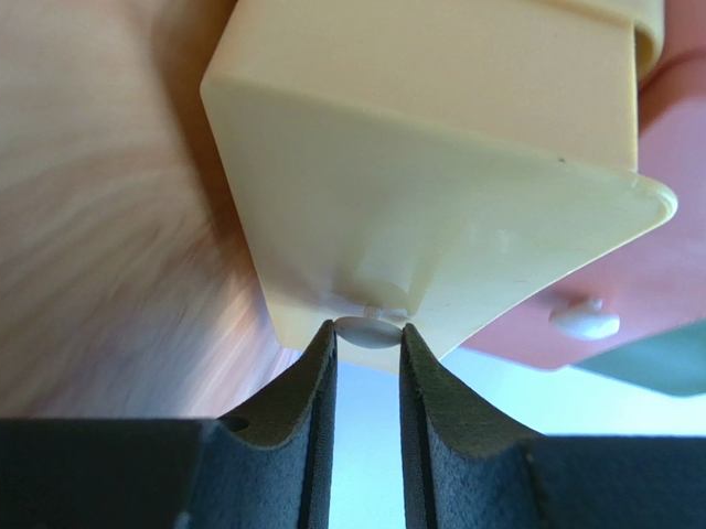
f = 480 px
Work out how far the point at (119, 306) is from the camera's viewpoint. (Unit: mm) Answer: Close to 75 mm.
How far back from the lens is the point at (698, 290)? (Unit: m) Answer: 0.130 m, roughly.
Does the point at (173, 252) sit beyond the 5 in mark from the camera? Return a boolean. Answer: false
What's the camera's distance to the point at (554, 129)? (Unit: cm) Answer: It's roughly 6.3 cm from the lens.
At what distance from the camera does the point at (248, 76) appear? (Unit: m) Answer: The camera is 0.061 m from the point at (248, 76).
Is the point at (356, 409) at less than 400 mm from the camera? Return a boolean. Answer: false
